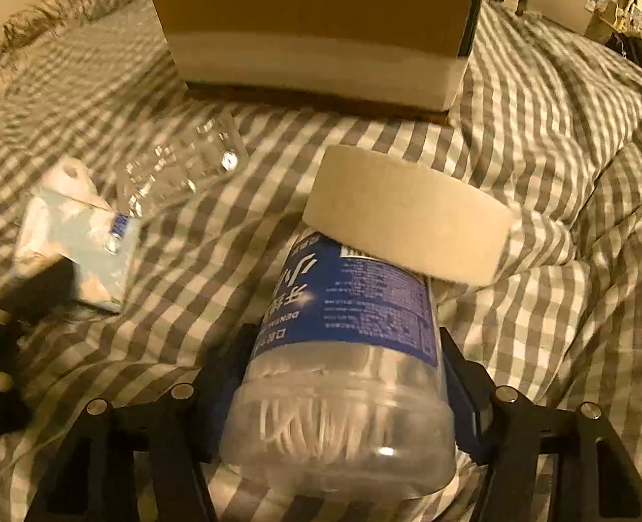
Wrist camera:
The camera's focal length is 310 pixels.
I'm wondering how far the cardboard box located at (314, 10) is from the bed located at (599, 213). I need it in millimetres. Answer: Looks like 256 mm.
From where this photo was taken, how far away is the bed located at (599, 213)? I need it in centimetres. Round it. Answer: Maybe 18 cm.
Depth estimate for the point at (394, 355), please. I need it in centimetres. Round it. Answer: About 7 cm.
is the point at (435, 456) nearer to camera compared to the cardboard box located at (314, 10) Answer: Yes
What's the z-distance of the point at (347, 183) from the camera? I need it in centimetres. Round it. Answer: Its depth is about 10 cm.
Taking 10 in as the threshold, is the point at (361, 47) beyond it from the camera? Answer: No
